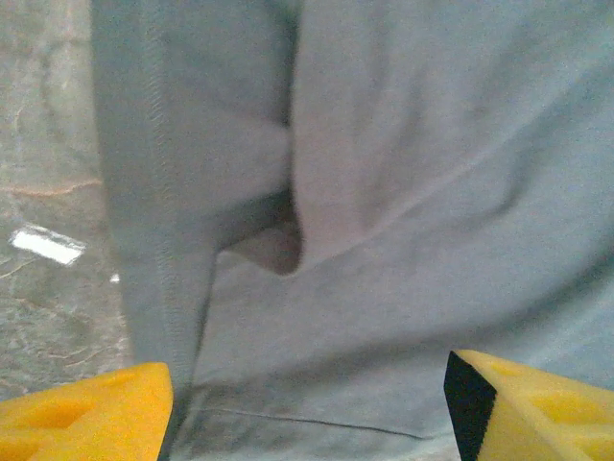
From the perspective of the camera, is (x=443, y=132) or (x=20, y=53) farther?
(x=443, y=132)

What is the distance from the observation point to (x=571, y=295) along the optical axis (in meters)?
0.223

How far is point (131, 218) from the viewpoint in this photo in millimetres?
139

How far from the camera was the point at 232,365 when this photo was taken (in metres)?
0.171

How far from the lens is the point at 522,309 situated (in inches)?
8.44

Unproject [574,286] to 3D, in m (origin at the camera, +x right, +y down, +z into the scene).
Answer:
(0.161, 0.033, 0.221)

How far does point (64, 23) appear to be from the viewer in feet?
0.378

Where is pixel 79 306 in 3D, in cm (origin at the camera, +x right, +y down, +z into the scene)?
(-8.5, 2.9, 14.3)

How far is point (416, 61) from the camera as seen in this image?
0.495 feet

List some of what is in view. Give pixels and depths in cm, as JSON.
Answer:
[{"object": "wrinkled t-shirt", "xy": [403, 192], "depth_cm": 16.8}]

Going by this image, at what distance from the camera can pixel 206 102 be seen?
0.438ft

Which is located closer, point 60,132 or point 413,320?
point 60,132

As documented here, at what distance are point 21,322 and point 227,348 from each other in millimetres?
79

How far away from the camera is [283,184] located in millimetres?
151

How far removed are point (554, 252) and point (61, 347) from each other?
244 millimetres

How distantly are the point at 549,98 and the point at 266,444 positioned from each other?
21.8 centimetres

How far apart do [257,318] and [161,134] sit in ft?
0.281

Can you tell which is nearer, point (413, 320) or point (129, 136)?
point (129, 136)
